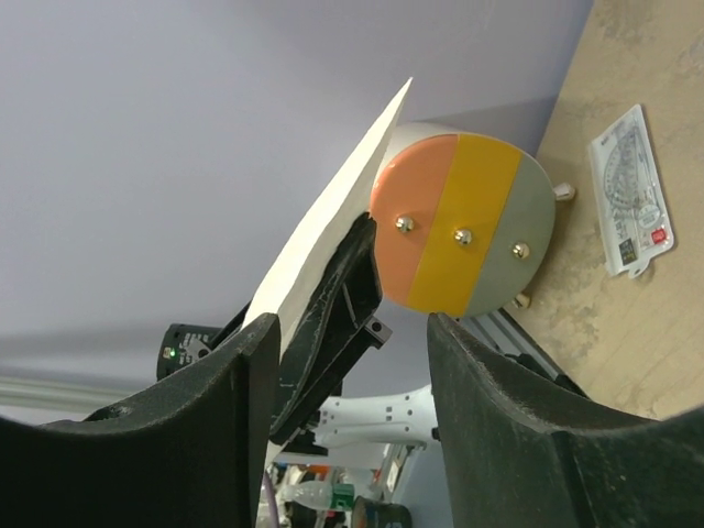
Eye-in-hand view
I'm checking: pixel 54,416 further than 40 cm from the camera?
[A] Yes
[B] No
[A] Yes
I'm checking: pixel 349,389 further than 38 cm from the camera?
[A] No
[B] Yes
[B] Yes
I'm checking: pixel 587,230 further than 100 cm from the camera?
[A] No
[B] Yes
[A] No
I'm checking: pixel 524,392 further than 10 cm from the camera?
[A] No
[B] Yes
[A] No
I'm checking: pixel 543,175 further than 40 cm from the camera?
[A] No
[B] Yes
[B] Yes
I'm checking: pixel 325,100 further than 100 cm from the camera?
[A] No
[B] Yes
[A] No
